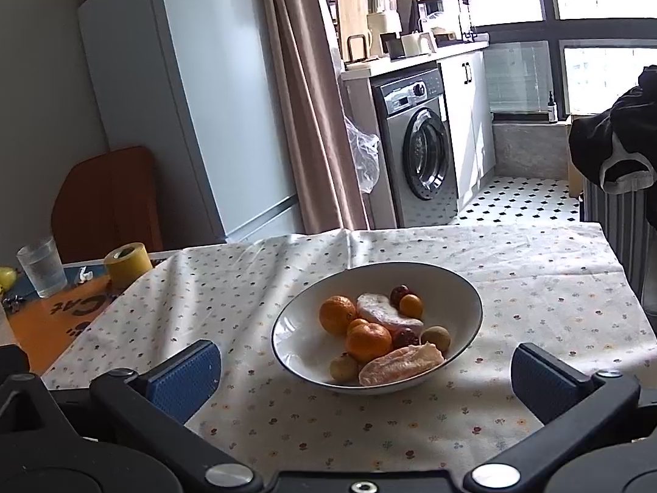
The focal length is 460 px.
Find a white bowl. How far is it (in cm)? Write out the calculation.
Pixel: (305, 349)
Edges: (272, 342), (482, 315)
Apparent size = sqrt((482 - 272)^2 + (342 - 315)^2) = 212 px
Physical size ≈ 20.4 cm
Depth = focal length * physical size / apparent size = 460 * 20.4 / 212 = 44.3 cm
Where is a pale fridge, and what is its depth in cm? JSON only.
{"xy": [176, 41], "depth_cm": 104.5}
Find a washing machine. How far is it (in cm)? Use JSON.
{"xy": [410, 99], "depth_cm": 198.4}
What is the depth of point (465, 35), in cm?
262.7
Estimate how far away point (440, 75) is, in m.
2.216
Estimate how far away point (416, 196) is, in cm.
209.2
